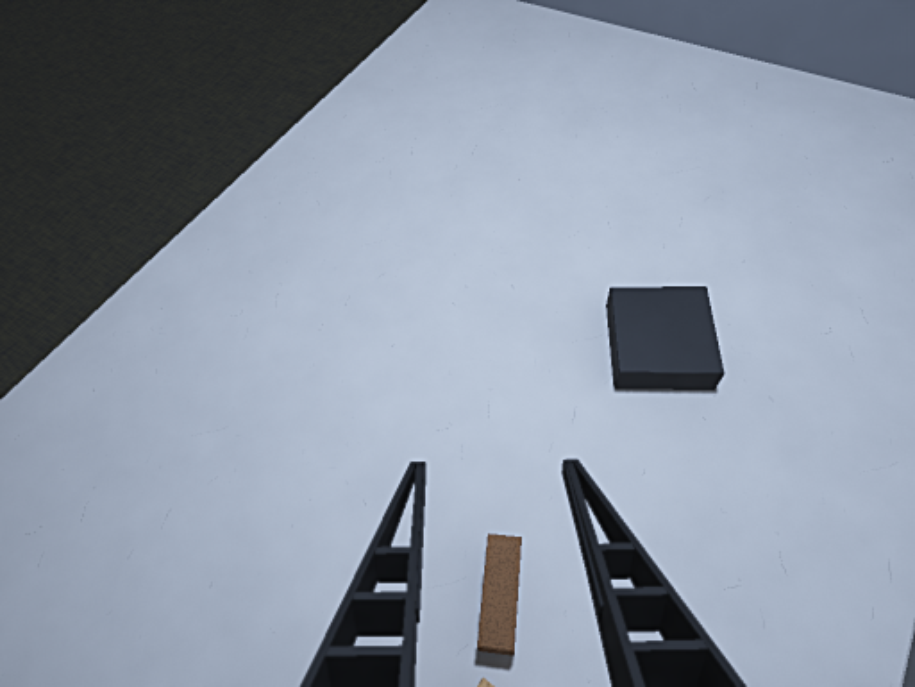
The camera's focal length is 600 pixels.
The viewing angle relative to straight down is 32°.
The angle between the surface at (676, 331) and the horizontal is 0°.
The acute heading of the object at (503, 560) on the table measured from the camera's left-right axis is 83°.
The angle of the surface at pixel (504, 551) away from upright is 90°.
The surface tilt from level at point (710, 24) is 90°.
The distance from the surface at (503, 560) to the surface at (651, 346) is 0.165 m.
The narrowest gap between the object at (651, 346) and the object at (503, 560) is 0.120 m.
